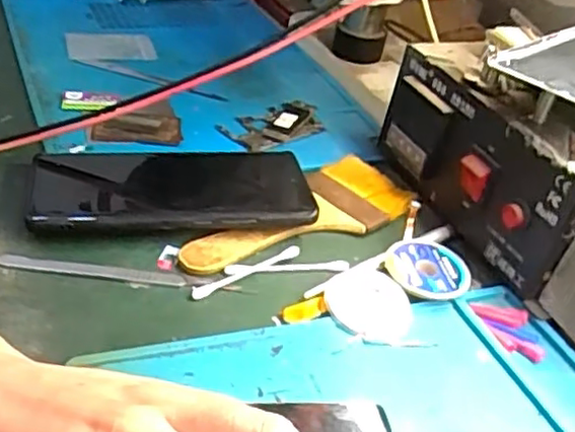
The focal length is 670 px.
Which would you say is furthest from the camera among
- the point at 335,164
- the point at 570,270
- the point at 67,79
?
the point at 67,79

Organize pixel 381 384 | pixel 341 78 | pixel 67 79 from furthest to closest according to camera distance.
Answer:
pixel 341 78, pixel 67 79, pixel 381 384

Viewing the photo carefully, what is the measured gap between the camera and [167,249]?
36.9 centimetres

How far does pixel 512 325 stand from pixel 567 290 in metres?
0.032

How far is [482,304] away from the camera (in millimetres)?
371

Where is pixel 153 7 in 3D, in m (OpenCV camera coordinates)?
(-0.132, -0.203, 0.650)

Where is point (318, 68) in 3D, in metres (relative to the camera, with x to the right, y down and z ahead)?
(0.026, -0.128, 0.594)

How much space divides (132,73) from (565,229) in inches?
13.64

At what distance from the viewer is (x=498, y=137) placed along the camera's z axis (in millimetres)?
378

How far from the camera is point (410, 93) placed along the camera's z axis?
1.423 ft

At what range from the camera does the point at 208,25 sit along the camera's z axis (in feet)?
2.113

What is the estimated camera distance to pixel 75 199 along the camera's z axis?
0.396 metres

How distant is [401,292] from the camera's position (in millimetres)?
359

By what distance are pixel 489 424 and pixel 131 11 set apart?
0.510m

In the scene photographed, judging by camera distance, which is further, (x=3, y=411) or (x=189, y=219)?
(x=189, y=219)

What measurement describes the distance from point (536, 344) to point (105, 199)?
0.255 m

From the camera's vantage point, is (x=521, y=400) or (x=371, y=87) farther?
(x=371, y=87)

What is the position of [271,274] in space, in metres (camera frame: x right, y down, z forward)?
(-0.010, 0.033, 0.370)

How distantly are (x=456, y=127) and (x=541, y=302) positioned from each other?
0.113 meters

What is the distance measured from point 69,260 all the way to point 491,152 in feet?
0.788

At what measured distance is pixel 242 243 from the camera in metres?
0.379

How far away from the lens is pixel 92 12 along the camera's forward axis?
63.5 cm

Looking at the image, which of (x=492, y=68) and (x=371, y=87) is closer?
(x=492, y=68)
